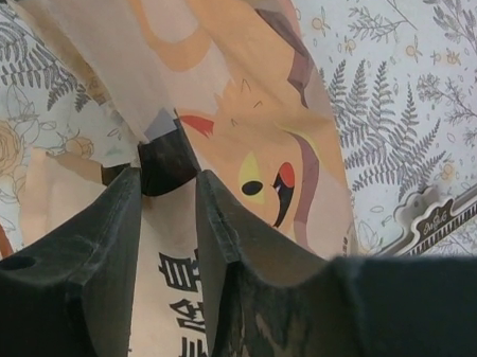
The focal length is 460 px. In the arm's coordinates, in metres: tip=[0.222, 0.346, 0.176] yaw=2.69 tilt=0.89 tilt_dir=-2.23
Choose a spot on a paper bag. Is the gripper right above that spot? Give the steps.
Paper bag: pixel (187, 53)
Going straight down, the gripper lands at: (165, 177)
Error right in the image ≈ 0.027 m
Error up in the image ≈ 0.051 m
Image right, in the arm's axes = (cos(yaw), sin(yaw)) = (cos(2.69), sin(2.69)) = (-0.900, 0.436)
Image up, in the arm's axes = (-sin(yaw), cos(yaw)) = (-0.436, -0.900)
Move = error right × image right + error up × image up = 0.027 × (-0.900, 0.436) + 0.051 × (-0.436, -0.900) = (-0.047, -0.034) m
Target = tip + move = (0.222, 0.346) + (-0.047, -0.034) = (0.175, 0.312) m
Length of the move = √((-0.047)² + (-0.034)²) = 0.058 m
Lined up (within 0.02 m)? 0.058 ≥ 0.02, so no
